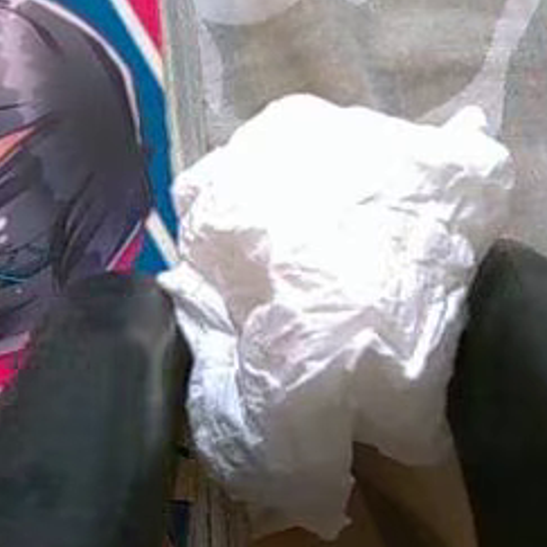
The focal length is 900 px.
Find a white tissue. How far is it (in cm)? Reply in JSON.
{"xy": [338, 226], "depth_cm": 8.9}
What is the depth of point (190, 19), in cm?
11.2
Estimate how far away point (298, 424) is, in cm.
8.4
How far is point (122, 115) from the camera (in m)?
0.108
